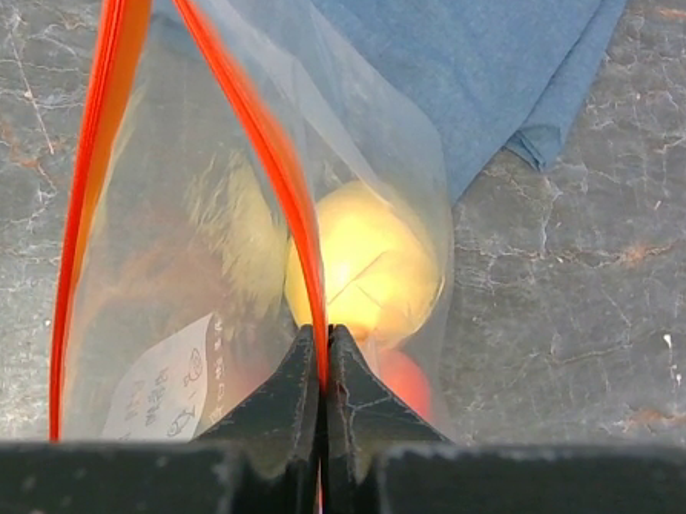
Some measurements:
Question: Range to pixel (344, 336)? Roughly is fine.
Answer: 0.14 metres

Question: What depth does the camera see pixel (339, 438) at? Roughly is fine.
Answer: 0.08 metres

Question: farther from camera: pixel (266, 398) or pixel (184, 79)?
Answer: pixel (184, 79)

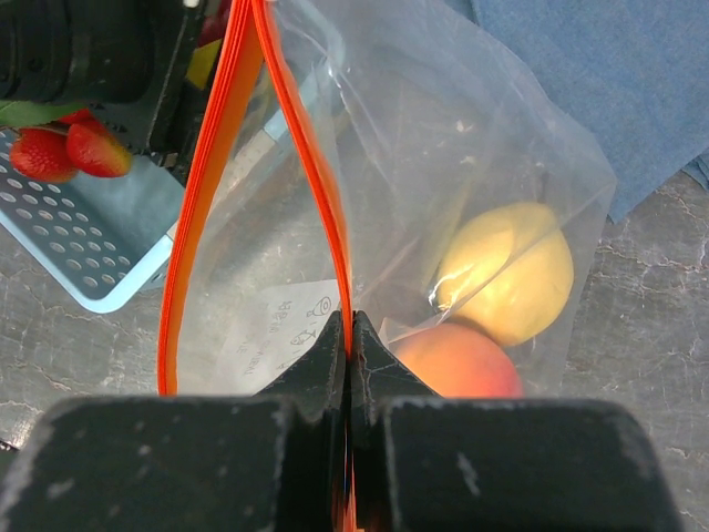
Question: Range to pixel (403, 186)? Roughly is fine.
Answer: 0.30 metres

Question: What depth does the camera see pixel (130, 75) at? Roughly is fine.
Answer: 0.19 metres

Question: farther from camera: pixel (93, 349) or pixel (589, 85)?
Answer: pixel (93, 349)

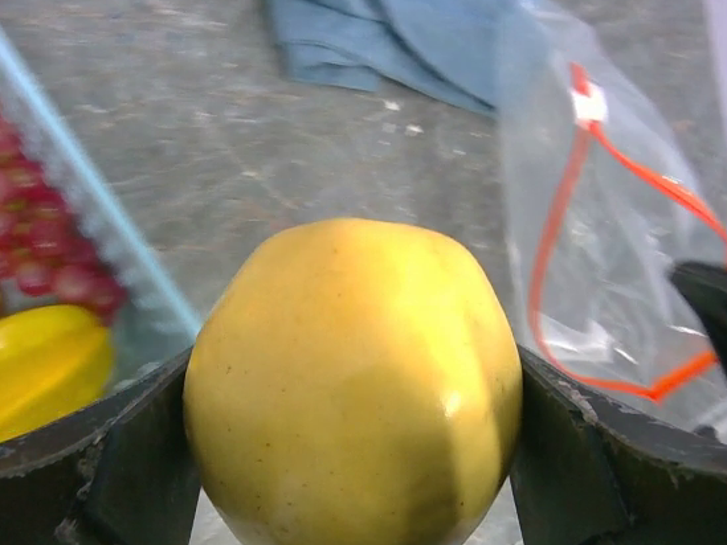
Question: Range to pixel (178, 281)? Roughly is fine.
Answer: 0.30 metres

Question: What depth does the camera see pixel (404, 12) at? Roughly is fine.
Answer: 0.36 metres

Question: farther from camera: pixel (397, 109) or pixel (107, 130)?
Answer: pixel (397, 109)

